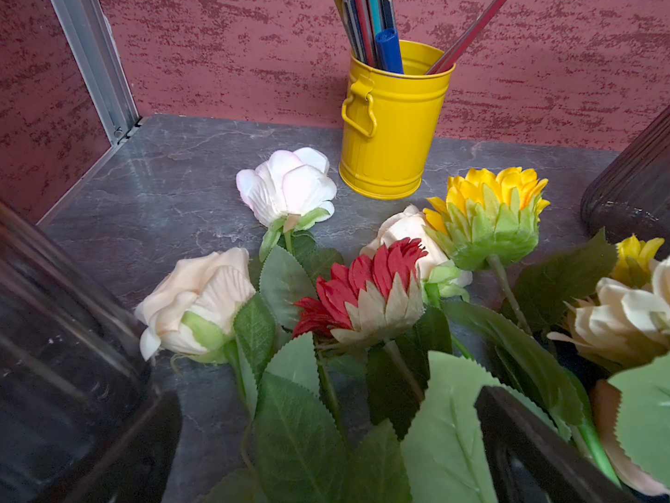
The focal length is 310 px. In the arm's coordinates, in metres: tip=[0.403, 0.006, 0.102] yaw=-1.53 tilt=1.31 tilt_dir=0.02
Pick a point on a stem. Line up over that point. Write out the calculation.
Stem: pixel (495, 264)
Spot straight below the gripper: (319, 465)
Gap right in the picture: about 0.117 m
Gap up in the picture: about 0.103 m
Picture right, in the arm's axes = (cos(yaw), sin(yaw)) = (cos(-1.53), sin(-1.53)) = (0.041, -0.999)
Picture up, in the arm's axes = (-sin(yaw), cos(yaw)) = (0.999, 0.041)
Move = gap right * picture right + gap up * picture up = 0.117 * (0.041, -0.999) + 0.103 * (0.999, 0.041) = (0.108, -0.113) m
New position = tip + move = (0.403, 0.006) + (0.108, -0.113) = (0.511, -0.107) m
Length of the move = sqrt(0.108^2 + (-0.113)^2) = 0.156 m
Already lined up (within 0.02 m)? 0.156 >= 0.02, so no
